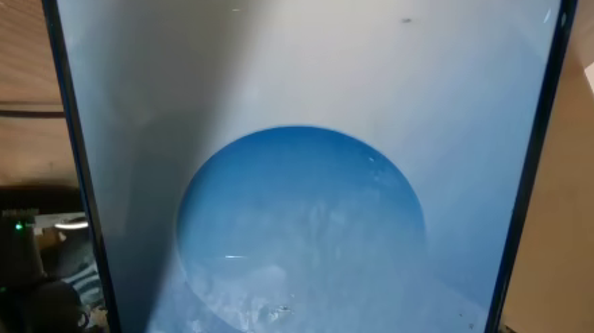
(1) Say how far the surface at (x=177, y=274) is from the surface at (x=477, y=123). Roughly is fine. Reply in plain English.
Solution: Roughly 56mm in a straight line.
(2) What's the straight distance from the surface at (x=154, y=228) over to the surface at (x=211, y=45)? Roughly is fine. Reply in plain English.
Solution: 32mm or so.
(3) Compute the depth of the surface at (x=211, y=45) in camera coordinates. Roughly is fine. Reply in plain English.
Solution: Close to 64mm.
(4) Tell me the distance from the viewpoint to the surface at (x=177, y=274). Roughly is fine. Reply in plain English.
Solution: It's 78mm away.
